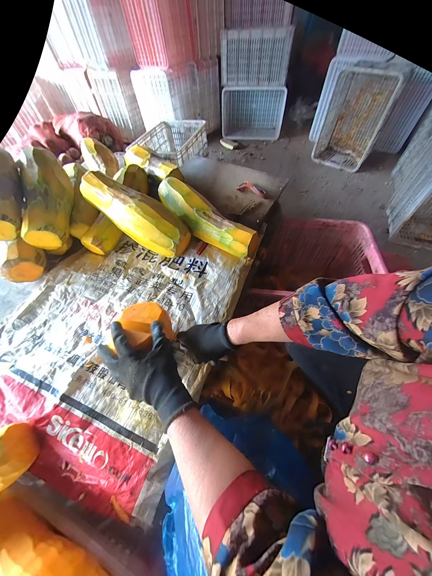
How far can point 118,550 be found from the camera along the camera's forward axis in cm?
35.0

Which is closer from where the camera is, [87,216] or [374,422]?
[374,422]

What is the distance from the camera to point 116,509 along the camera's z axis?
1.195 feet

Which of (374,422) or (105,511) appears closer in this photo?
(374,422)

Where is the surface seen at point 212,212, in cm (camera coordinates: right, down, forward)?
(-1.0, -22.4, 60.4)

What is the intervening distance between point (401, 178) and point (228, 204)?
4.995 feet

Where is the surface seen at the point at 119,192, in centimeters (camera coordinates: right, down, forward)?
(-26.7, -26.4, 56.5)

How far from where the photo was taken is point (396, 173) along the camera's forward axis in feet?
5.321

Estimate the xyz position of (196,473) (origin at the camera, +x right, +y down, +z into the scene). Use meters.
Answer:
(-0.023, 0.211, 0.234)

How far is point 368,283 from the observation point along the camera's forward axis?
250mm

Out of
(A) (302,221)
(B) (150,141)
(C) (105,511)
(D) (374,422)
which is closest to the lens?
(D) (374,422)

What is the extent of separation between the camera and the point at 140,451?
0.372 metres

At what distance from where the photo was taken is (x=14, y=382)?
17.22 inches

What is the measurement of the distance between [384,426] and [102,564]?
46.3 cm

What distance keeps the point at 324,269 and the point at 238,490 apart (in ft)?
2.942

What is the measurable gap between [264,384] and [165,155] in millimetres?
1309

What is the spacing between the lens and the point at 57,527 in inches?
13.58

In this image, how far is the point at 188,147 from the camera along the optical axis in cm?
138.2

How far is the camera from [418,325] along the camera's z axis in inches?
7.50

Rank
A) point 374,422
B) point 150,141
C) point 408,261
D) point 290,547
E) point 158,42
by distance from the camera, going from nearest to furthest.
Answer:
point 290,547, point 374,422, point 408,261, point 150,141, point 158,42

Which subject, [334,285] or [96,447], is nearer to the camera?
[334,285]

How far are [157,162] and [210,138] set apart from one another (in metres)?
1.833

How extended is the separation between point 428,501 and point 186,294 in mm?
494
